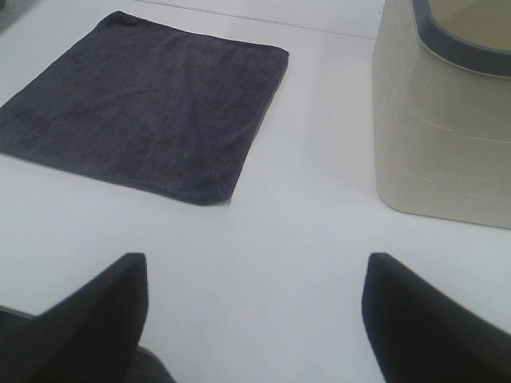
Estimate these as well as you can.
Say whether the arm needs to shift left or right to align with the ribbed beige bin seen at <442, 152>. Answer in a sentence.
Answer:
With the gripper as reference, the ribbed beige bin seen at <442, 152> sits to the right.
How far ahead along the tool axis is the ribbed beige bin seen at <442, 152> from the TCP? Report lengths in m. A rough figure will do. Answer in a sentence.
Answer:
The forward offset of the ribbed beige bin seen at <442, 152> from the gripper's fingertips along the gripper's axis is 0.24 meters.
